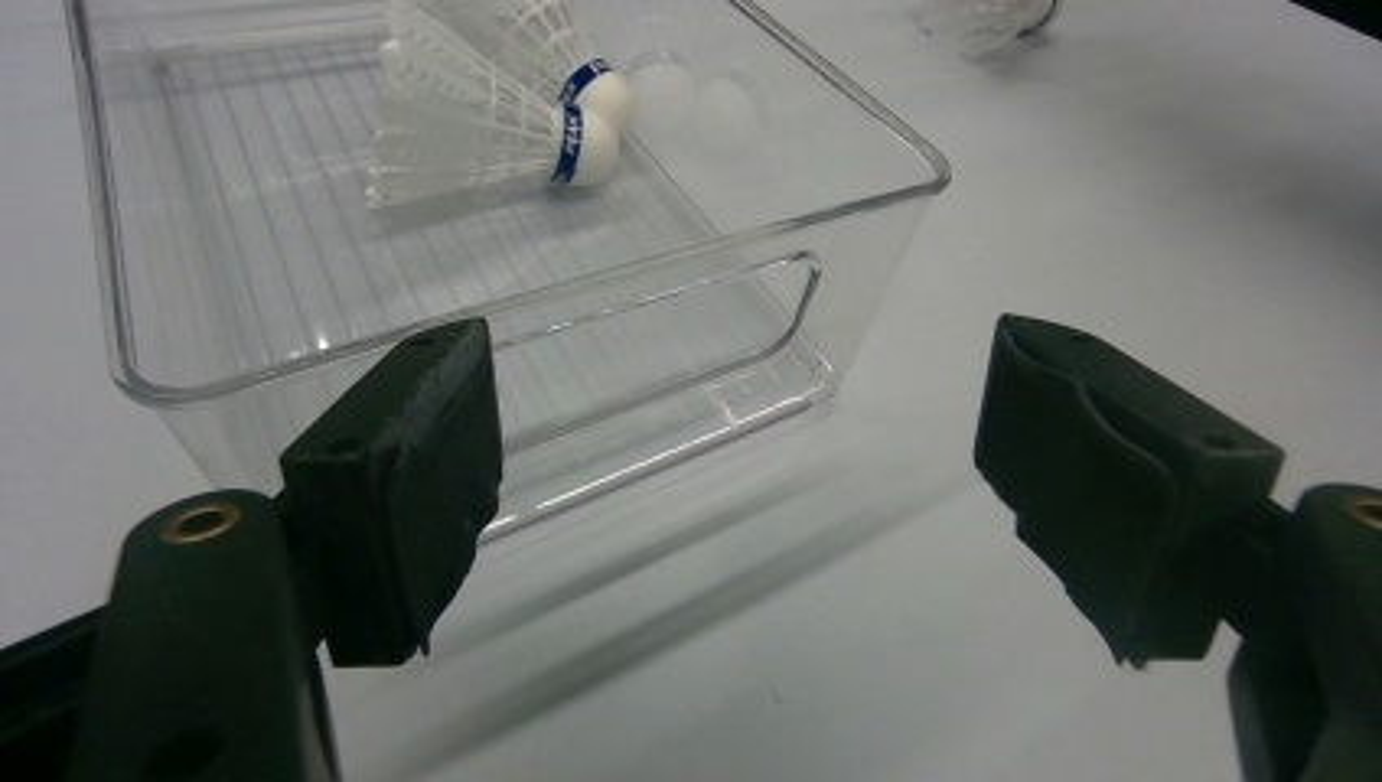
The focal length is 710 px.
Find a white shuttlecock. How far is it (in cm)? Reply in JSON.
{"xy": [474, 135], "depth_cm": 21.4}
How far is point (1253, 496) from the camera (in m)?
0.07
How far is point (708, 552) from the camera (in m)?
0.17
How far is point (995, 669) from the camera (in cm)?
16.6
